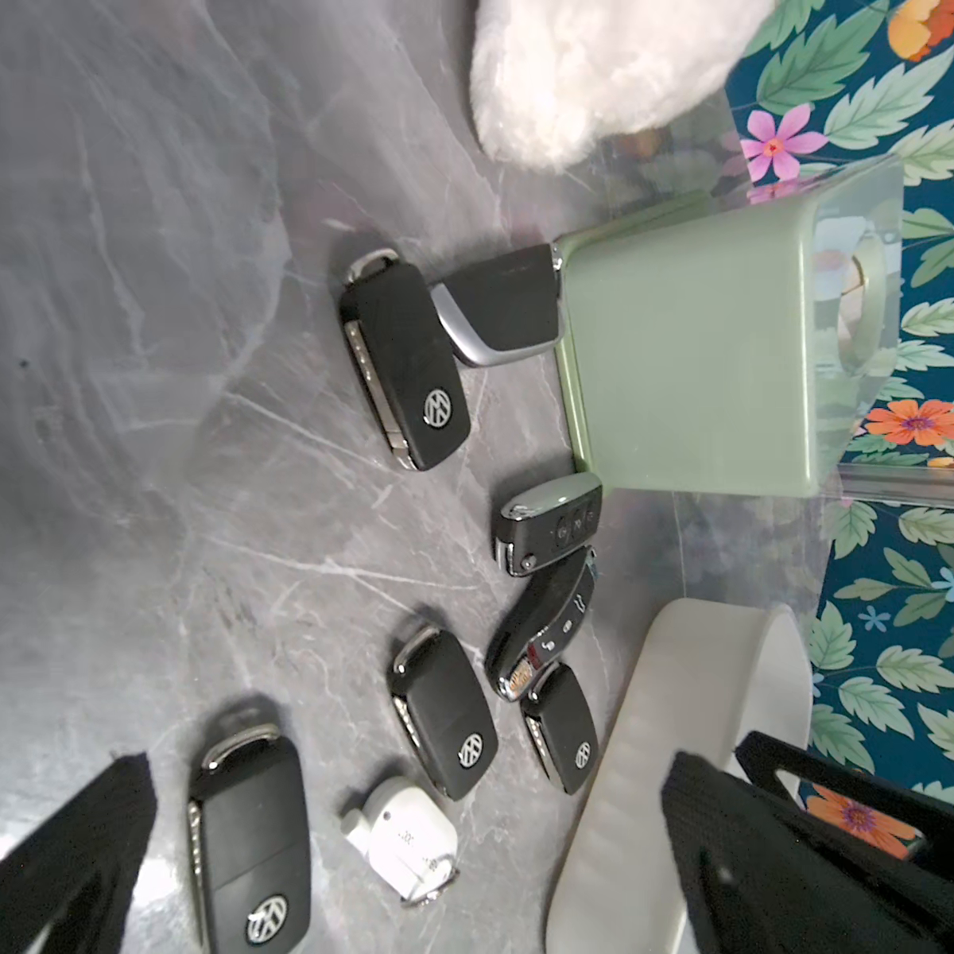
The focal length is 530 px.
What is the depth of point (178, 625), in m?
0.148
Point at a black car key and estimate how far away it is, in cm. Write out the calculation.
Location: (250, 849)
Edges: (190, 843), (309, 837)
Span in pixels = √((309 - 190)² + (843 - 837)²) = 119 px
Actual span ≈ 3.4 cm
Depth = focal length · actual span / span in pixels = 530 · 3.4 / 119 = 15.1 cm
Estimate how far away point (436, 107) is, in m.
0.194
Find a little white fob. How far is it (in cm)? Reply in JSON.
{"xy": [405, 836], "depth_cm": 19.4}
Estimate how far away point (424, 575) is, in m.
0.208
